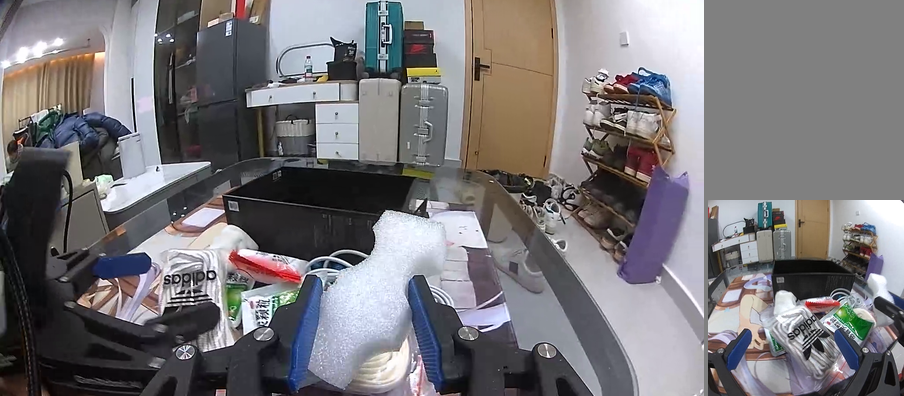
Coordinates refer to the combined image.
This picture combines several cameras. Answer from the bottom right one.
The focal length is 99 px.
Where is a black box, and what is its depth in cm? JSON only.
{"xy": [813, 279], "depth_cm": 16.8}
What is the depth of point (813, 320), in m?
0.119
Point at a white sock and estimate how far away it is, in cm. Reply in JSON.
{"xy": [784, 299], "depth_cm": 15.6}
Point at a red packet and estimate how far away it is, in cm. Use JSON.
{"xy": [821, 303], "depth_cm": 14.5}
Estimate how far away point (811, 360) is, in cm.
9.3
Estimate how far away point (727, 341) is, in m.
0.133
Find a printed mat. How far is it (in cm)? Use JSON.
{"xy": [733, 309], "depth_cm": 20.1}
